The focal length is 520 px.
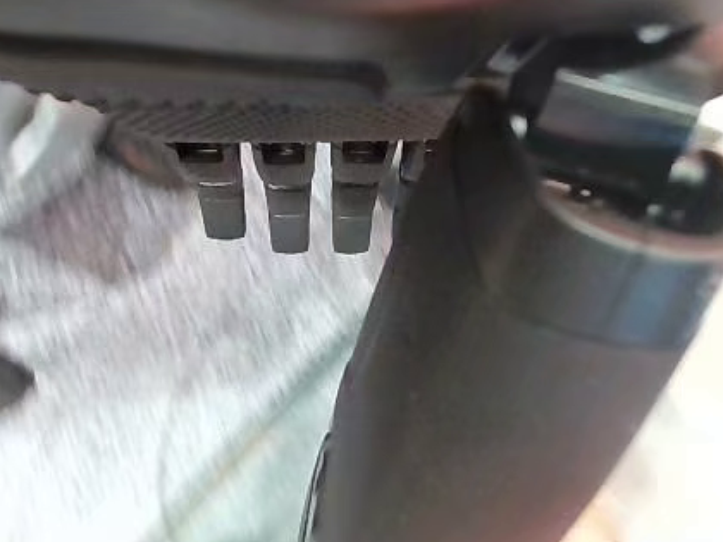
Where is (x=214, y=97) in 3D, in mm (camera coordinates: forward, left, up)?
(63, 18, 21)

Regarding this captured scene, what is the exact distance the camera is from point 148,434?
22.65 inches

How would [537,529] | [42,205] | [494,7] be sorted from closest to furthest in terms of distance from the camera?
1. [494,7]
2. [537,529]
3. [42,205]

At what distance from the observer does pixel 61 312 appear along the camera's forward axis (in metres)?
0.522

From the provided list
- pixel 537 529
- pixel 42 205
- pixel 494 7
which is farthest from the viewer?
pixel 42 205

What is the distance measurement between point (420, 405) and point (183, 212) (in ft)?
1.719

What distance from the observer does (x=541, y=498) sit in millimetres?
70

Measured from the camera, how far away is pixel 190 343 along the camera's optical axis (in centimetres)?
57.9

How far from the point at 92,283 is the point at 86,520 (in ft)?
0.903

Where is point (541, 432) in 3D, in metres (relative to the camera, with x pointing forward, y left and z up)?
(0.064, -0.021, -0.019)

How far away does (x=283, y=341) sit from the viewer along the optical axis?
2.016 feet

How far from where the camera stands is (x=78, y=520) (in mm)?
564

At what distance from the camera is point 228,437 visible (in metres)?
0.611

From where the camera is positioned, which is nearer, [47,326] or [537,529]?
[537,529]

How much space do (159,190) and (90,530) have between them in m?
0.397

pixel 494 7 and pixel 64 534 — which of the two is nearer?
pixel 494 7

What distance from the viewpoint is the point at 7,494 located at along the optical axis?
1.754 ft

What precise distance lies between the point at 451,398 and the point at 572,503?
0.078 feet

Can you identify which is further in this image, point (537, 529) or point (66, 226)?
point (66, 226)

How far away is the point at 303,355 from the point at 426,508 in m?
0.561

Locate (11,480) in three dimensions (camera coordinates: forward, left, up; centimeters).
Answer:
(53.4, 38.0, -22.8)

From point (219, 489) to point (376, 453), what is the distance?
62.1cm

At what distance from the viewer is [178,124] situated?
78 millimetres
